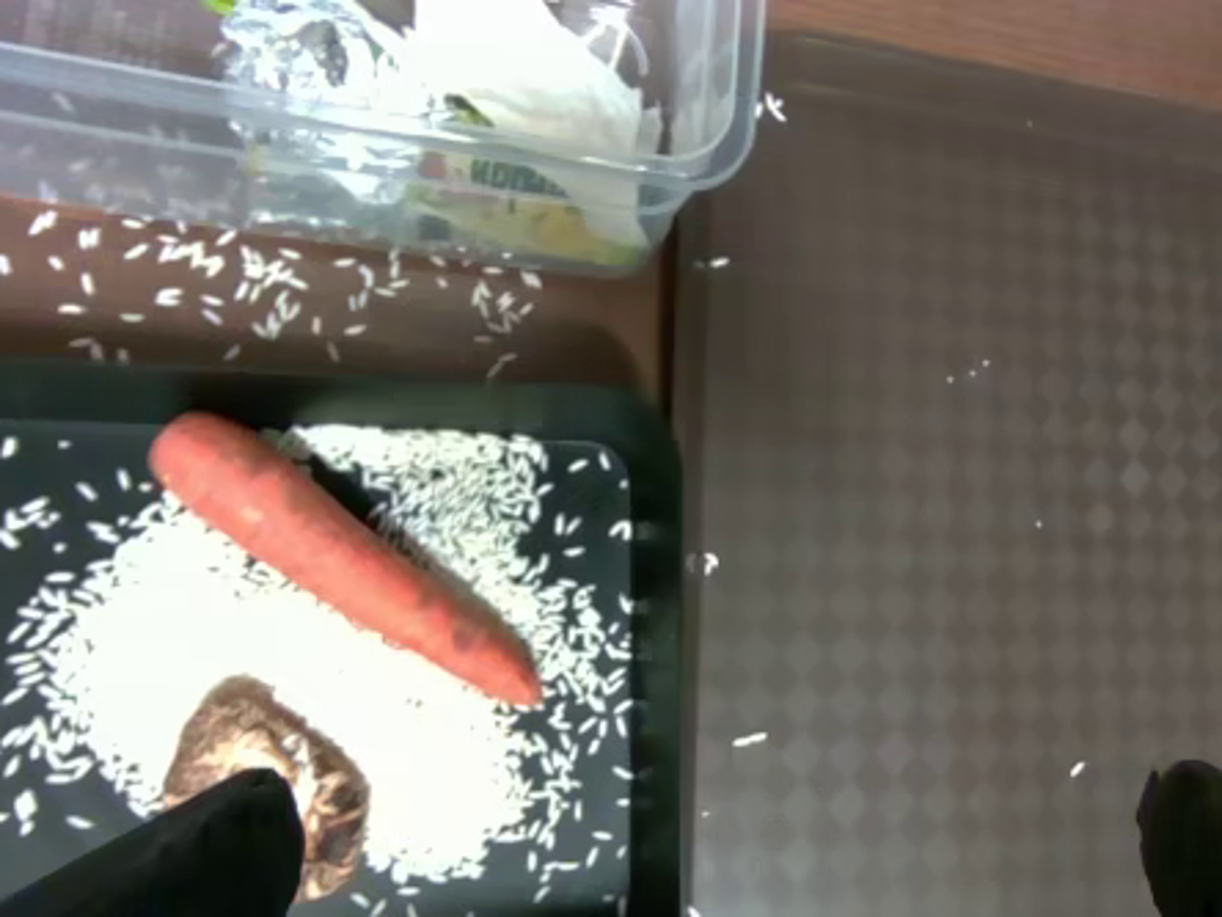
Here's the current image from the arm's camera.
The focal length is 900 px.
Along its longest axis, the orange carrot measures 13.2 cm.
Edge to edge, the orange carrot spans 2.5 cm.
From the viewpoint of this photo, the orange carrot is 25.3 cm away.
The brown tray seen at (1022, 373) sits 35.5 cm from the camera.
